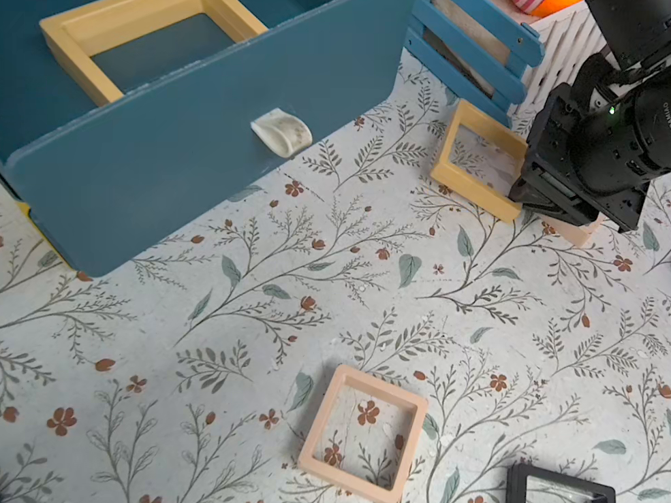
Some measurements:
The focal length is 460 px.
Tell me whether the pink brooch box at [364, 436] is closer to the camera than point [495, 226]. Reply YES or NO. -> YES.
